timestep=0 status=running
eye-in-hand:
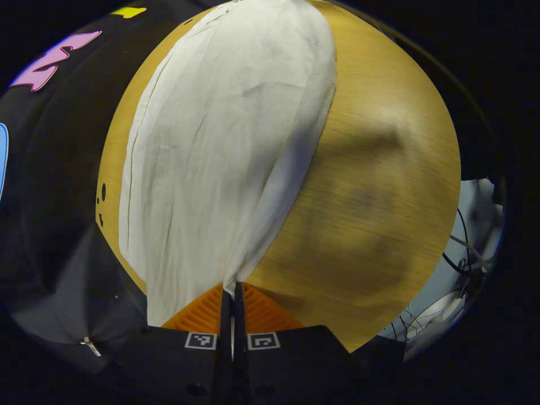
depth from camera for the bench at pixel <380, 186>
3.6 inches
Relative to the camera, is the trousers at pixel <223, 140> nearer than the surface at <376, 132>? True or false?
False
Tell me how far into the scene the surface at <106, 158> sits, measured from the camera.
13.8 inches
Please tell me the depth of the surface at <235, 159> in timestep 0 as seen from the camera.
5.3 inches
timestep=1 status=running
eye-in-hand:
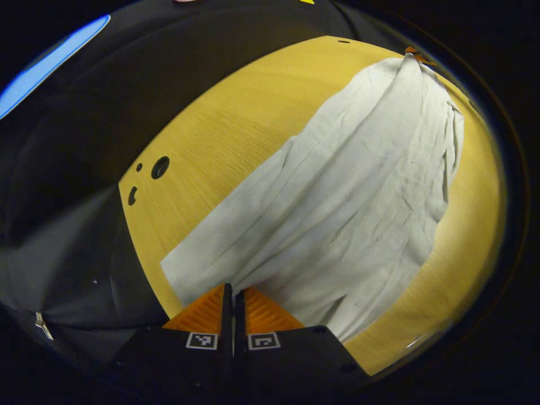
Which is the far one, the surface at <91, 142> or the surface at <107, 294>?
The surface at <107, 294>
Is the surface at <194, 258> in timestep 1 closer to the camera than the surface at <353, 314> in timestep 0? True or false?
False
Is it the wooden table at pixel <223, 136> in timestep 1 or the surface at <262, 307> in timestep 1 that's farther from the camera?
The wooden table at pixel <223, 136> in timestep 1
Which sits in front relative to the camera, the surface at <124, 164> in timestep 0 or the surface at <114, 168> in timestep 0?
The surface at <124, 164> in timestep 0
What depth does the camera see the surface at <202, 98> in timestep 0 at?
6.0 inches
